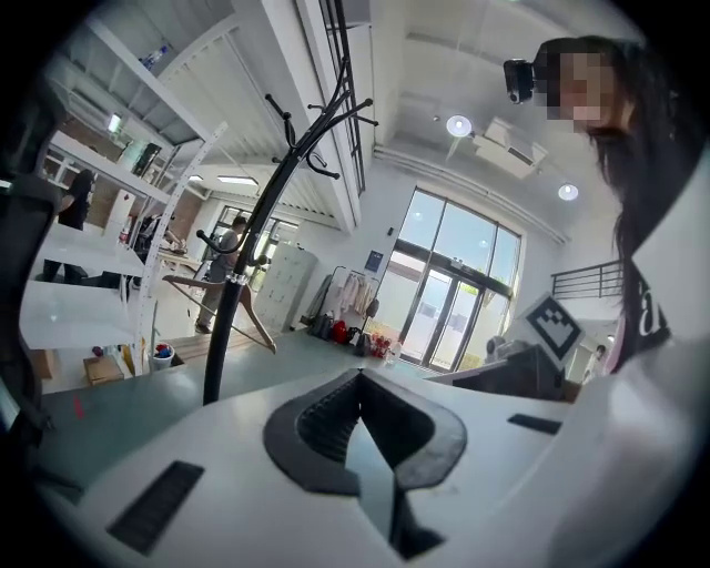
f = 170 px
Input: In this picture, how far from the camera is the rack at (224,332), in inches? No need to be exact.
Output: The rack at (224,332) sits about 14 inches away.
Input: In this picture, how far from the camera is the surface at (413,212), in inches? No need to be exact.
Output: The surface at (413,212) sits about 158 inches away.
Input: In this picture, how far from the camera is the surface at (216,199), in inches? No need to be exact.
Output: The surface at (216,199) sits about 167 inches away.
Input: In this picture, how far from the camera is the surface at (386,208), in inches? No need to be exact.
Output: The surface at (386,208) sits about 152 inches away.
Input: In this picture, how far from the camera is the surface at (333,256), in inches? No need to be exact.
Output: The surface at (333,256) sits about 151 inches away.
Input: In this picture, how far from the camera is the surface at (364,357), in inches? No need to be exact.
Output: The surface at (364,357) sits about 120 inches away.
